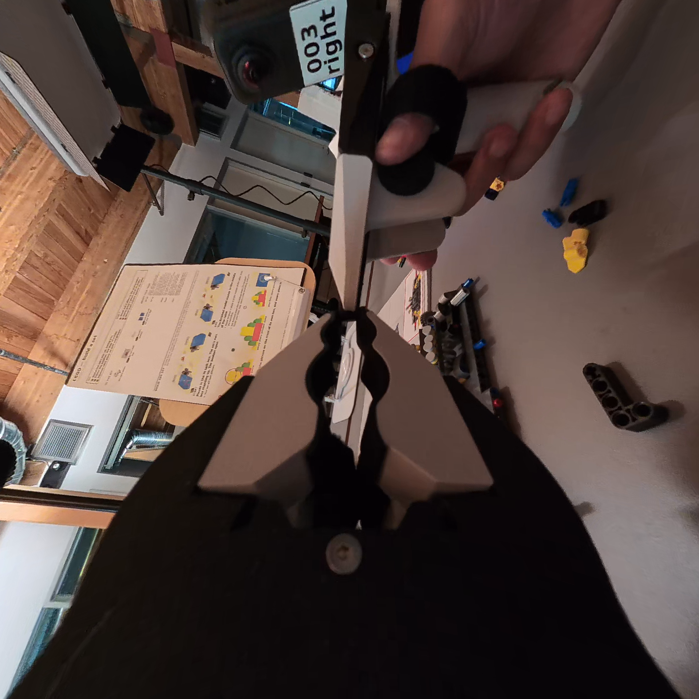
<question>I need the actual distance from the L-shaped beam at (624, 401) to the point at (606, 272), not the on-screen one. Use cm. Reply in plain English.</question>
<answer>About 6.5 centimetres apart.</answer>
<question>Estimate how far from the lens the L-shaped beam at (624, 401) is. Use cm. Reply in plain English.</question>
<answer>Around 11.9 centimetres.</answer>
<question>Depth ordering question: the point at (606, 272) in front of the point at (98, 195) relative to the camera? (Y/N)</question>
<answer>Y.</answer>
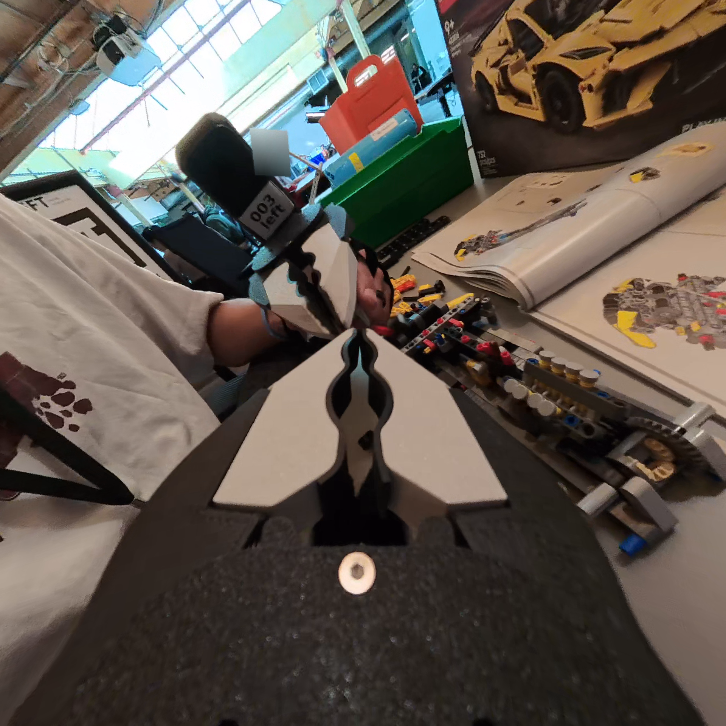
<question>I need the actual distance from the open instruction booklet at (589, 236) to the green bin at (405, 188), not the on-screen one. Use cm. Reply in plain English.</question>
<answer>About 36.2 centimetres apart.</answer>
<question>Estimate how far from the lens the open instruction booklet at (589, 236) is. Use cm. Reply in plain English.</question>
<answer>Around 23.1 centimetres.</answer>
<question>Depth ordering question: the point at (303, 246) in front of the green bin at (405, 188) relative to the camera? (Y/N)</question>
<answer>Y.</answer>
